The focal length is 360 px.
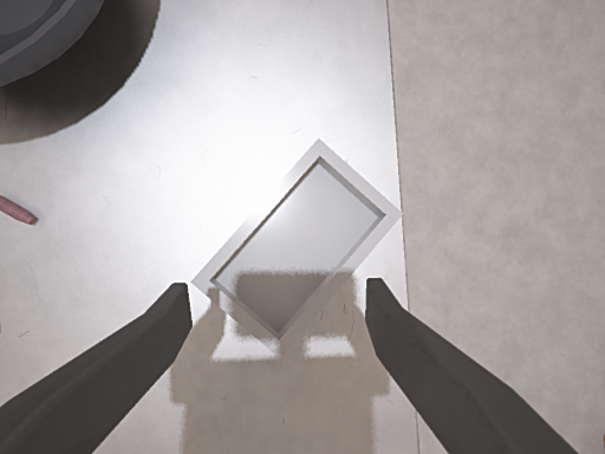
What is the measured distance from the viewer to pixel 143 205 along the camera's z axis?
0.211m

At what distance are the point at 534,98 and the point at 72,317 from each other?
47.36 inches

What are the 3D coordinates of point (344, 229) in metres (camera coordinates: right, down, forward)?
(0.025, 0.002, 0.217)

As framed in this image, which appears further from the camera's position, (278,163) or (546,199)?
(546,199)

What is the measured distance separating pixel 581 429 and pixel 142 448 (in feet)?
4.128

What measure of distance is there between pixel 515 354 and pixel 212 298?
3.510 ft

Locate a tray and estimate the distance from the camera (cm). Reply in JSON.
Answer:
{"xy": [297, 248], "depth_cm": 21.4}

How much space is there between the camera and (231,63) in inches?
8.54

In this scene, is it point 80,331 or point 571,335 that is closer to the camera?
point 80,331

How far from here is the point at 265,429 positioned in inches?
8.39

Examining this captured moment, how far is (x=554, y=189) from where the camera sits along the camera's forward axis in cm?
102.0

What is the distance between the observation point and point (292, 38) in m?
0.220

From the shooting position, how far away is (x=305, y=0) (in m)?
0.221

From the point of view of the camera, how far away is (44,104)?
0.681 ft

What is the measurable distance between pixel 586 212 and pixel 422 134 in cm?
52.0

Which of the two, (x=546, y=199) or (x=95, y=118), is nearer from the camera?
(x=95, y=118)

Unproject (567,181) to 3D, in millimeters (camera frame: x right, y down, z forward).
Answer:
(746, -128, 1024)

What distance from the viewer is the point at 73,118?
0.685ft
